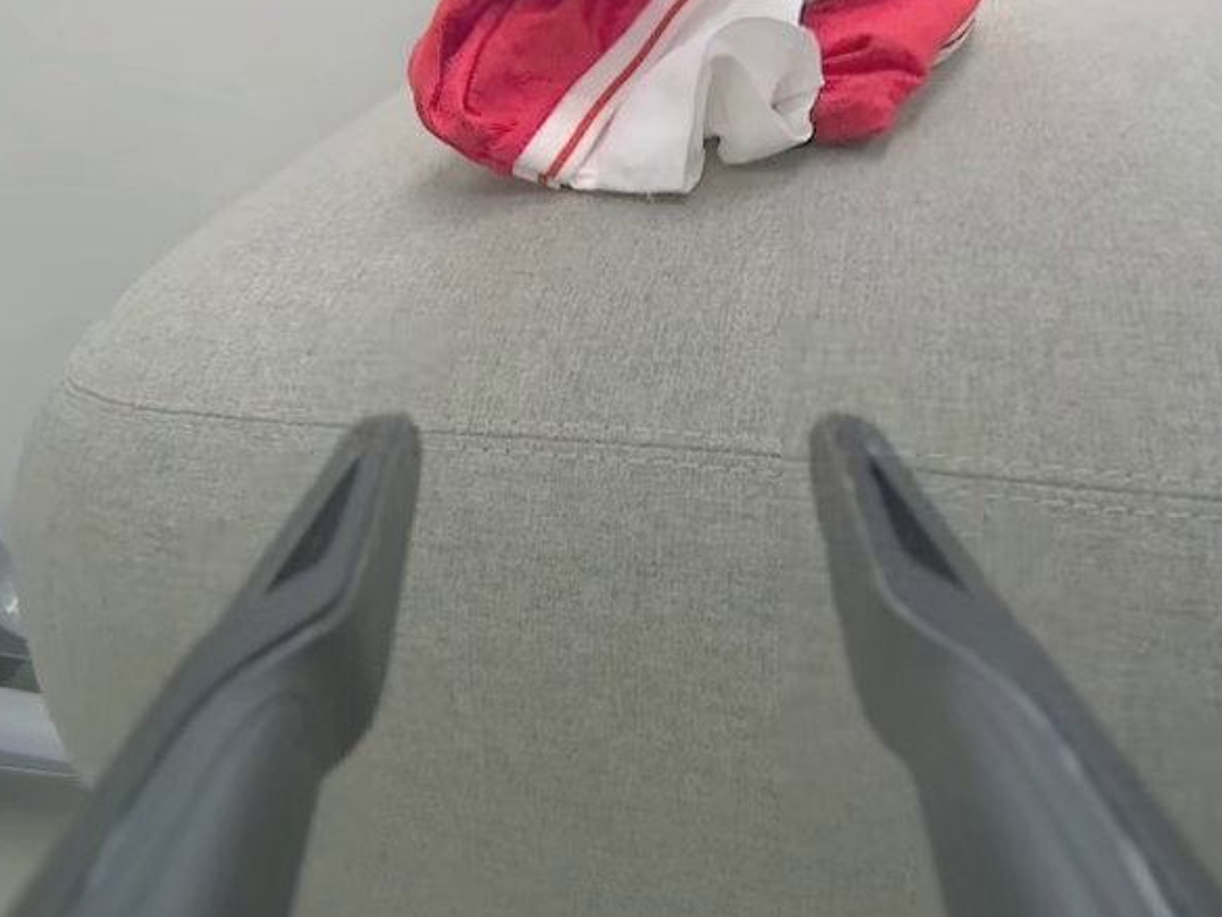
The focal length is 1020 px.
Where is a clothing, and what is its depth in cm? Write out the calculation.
Location: (643, 45)
Edges: (413, 92), (976, 7)
Size in the image = √((976 − 413)² + (92 − 7)²) = 569 px
Physical size ≈ 21.6 cm
Distance from the camera = focal length × physical size ÷ size in the image = 1020 × 21.6 ÷ 569 = 38.7 cm
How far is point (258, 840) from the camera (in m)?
0.069
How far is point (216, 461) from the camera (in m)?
0.305
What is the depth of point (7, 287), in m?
0.639
